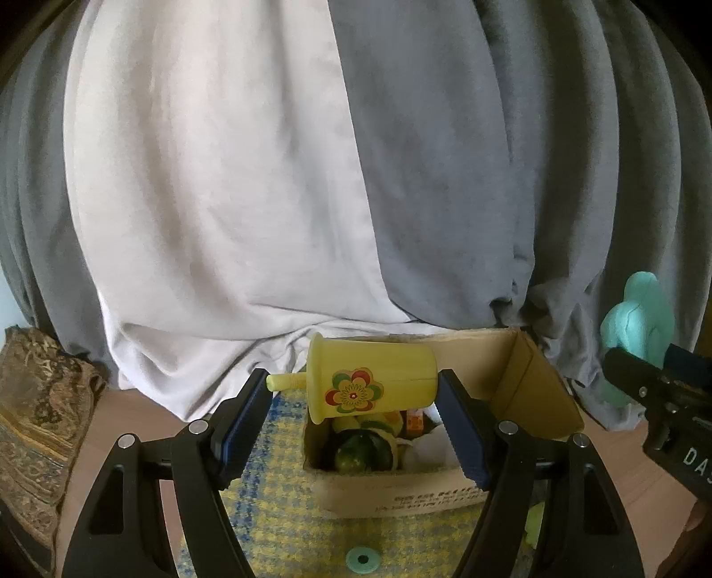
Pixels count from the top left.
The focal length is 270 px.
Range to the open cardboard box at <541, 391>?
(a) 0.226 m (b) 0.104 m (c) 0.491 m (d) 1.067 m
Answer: a
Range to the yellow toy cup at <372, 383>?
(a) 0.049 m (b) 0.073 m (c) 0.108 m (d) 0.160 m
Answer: c
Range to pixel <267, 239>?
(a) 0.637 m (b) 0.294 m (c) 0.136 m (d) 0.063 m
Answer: b
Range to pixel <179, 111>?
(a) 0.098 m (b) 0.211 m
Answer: b
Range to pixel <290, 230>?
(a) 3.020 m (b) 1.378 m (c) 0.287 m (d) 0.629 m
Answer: c
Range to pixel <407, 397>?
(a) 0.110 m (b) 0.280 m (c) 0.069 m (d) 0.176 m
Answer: a
